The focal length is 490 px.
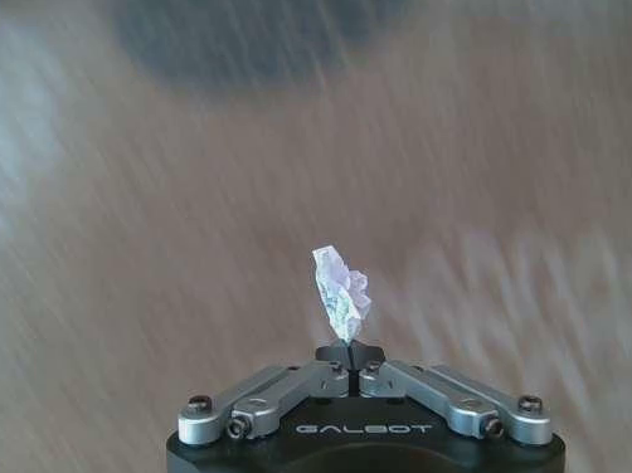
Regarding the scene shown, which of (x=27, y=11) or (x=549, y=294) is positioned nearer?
(x=549, y=294)

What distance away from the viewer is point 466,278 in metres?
0.396

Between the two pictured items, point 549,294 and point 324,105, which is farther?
point 324,105

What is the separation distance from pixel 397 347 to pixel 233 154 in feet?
0.783

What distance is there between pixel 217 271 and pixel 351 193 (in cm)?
13.6

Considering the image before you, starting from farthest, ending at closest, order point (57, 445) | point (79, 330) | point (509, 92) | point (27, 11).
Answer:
1. point (27, 11)
2. point (509, 92)
3. point (79, 330)
4. point (57, 445)

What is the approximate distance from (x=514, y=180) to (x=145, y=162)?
0.346 metres

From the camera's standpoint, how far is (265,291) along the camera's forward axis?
40.8 centimetres

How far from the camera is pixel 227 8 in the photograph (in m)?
0.567

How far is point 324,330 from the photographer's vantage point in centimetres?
37.7

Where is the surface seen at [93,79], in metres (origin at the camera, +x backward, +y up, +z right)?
(-0.545, 0.173, -0.246)

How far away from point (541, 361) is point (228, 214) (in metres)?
0.284

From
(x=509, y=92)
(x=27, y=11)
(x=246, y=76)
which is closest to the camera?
(x=509, y=92)

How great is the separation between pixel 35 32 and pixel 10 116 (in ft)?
0.433

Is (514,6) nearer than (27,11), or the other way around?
(514,6)

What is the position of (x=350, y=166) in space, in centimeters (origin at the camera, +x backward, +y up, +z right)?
(-45.2, 6.4, 3.2)

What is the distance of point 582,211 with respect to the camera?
0.409m

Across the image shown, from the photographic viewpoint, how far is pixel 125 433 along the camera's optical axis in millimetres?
369

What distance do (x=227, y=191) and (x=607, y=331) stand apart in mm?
335

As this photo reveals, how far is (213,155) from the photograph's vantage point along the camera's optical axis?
475 millimetres

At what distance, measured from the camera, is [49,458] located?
36.3cm

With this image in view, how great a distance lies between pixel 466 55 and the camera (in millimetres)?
495

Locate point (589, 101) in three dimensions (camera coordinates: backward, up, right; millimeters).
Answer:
(-454, 127, 256)
